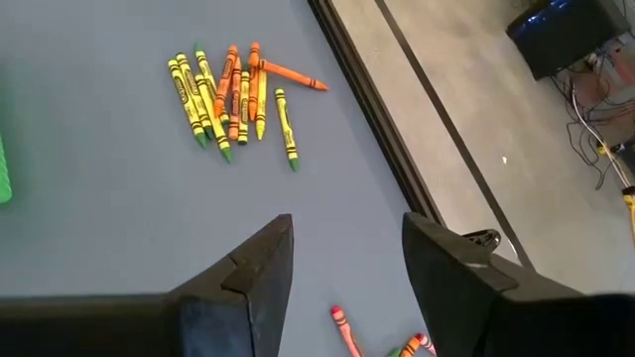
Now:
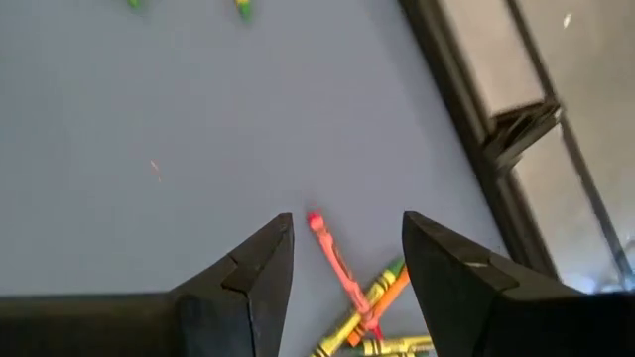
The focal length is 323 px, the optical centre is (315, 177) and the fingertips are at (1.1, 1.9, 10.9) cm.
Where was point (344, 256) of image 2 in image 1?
[359, 344]
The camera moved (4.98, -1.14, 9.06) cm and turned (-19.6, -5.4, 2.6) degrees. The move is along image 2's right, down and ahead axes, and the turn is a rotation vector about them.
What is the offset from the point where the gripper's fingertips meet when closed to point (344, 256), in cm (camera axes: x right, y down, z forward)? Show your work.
Match in image 1: (359, 344)
Lens distortion: small
With the camera's turn undone = (359, 344) rotated by (19.6, 5.4, -2.6) degrees = (389, 220)
Shift in x = 389 − 344 = 45 px
Pixels from centre = 389 − 315 = 74 px
Depth = (focal length × move right − pixels from centre × move ahead) ÷ shift = (323 × 4.98 − 74 × 9.06) ÷ 45 = (1608.54 − 670.44) ÷ 45 = 938.1 ÷ 45 = 20.8 cm
Right of the camera = (x − centre x) × depth ÷ focal length = (344 − 315) × 20.8 ÷ 323 = 1.9 cm
Down from the camera = (y − centre y) × depth ÷ focal length = (256 − 177) × 20.8 ÷ 323 = 5.1 cm
From the fingertips = (right, down, depth) − fingertips = (1.9, 5.1, 20.8) − (1.1, 1.9, 10.9) = (0.8, 3.2, 9.9) cm
Between the fingers? no
